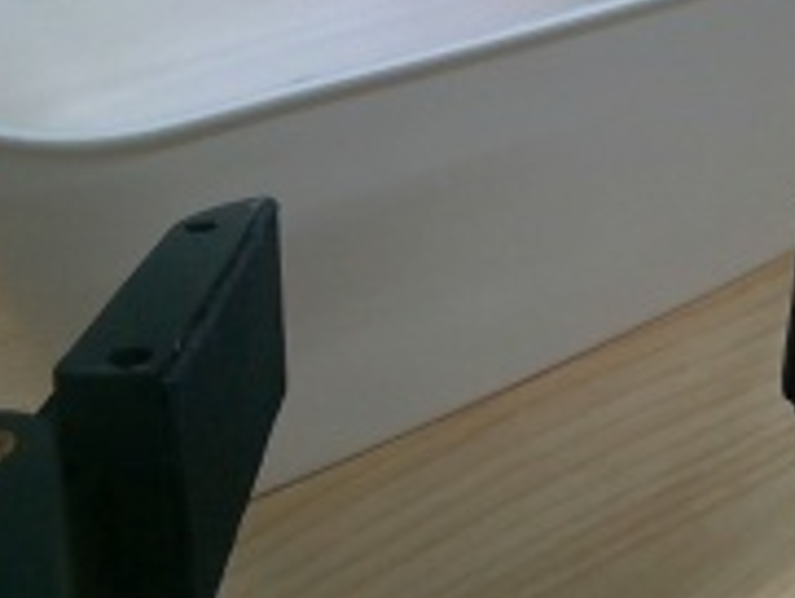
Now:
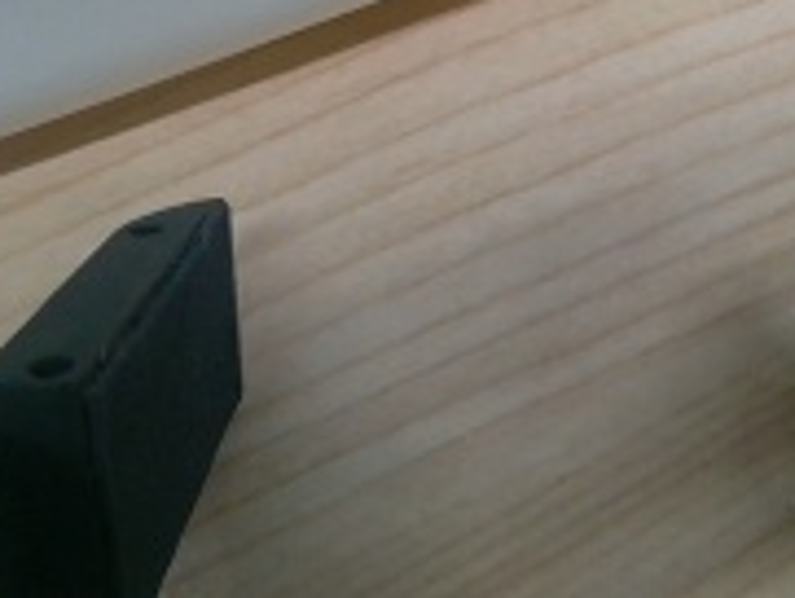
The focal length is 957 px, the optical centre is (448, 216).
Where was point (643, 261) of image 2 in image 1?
[613, 510]
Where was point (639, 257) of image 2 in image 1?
[611, 508]
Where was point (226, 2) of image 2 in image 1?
[437, 398]
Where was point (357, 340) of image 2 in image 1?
[492, 548]
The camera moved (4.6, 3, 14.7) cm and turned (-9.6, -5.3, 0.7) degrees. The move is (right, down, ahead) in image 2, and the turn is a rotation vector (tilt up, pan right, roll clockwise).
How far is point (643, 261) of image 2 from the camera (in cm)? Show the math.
Same point in image 1: (613, 510)
Lens distortion: small
Without the rotation = (613, 510) rotated by (9.6, 5.3, -0.7) degrees = (701, 343)
Parallax in y = 343 - 261 = 82 px
Pixels from centre = 343 - 216 = 127 px
Depth = (focal length * move down - pixels from centre * move ahead) / parallax = (957 * 3 - 127 * 14.7) / 82 = (2871 - 1866.9) / 82 = 1004.1 / 82 = 12.2 cm
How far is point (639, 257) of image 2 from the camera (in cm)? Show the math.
Same point in image 1: (611, 508)
Lens distortion: small
Without the rotation = (611, 508) rotated by (9.6, 5.3, -0.7) degrees = (699, 341)
Parallax in y = 341 - 257 = 84 px
Pixels from centre = 341 - 216 = 125 px
Depth = (focal length * move down - pixels from centre * move ahead) / parallax = (957 * 3 - 125 * 14.7) / 84 = (2871 - 1837.5) / 84 = 1033.5 / 84 = 12.3 cm
